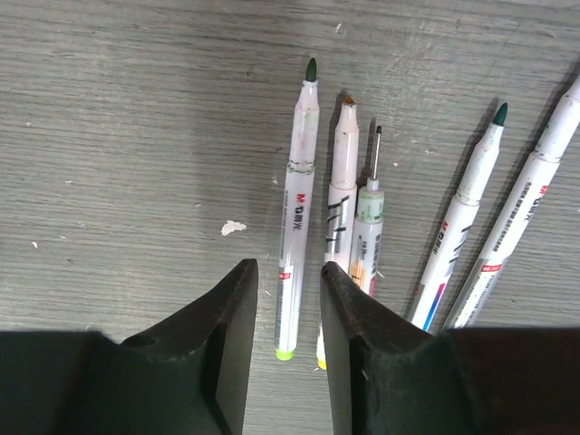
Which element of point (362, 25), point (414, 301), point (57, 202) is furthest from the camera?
point (414, 301)

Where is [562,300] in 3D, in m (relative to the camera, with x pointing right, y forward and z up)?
(0.128, 0.180, -0.039)

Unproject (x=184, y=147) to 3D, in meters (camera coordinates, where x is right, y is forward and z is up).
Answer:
(-0.038, 0.140, 0.025)

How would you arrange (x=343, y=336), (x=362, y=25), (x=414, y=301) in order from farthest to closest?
(x=414, y=301) → (x=362, y=25) → (x=343, y=336)

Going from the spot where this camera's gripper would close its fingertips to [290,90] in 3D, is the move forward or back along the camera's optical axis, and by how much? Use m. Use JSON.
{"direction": "back", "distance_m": 0.020}

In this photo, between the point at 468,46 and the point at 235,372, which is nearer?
the point at 235,372

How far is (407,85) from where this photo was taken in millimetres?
129

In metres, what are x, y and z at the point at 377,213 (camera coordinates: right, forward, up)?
(0.033, 0.147, 0.002)

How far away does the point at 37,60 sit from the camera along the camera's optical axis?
0.124m

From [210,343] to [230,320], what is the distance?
0.054ft

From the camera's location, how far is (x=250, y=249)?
0.538ft

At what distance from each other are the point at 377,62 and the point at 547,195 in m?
0.087

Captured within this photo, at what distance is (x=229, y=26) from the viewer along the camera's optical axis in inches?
4.71

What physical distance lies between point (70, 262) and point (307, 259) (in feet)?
0.334

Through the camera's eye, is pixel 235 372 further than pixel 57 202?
No

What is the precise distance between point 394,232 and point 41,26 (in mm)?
140

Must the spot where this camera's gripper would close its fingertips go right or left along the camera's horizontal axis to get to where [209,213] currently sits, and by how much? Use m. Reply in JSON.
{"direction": "left", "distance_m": 0.030}

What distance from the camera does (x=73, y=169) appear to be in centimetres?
14.5

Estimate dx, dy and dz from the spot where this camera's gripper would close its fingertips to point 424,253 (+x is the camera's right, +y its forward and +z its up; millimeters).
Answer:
(58, 16, 5)

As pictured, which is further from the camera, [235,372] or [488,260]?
[488,260]

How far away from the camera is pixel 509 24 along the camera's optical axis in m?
0.119

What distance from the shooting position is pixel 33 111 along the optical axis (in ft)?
0.437

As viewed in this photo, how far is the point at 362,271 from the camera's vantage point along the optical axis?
0.159 m

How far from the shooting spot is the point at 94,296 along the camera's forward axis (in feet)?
0.584

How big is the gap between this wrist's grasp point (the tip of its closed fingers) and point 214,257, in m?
0.035

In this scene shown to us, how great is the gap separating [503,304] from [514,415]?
17.4 cm

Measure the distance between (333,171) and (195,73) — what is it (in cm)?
5.6
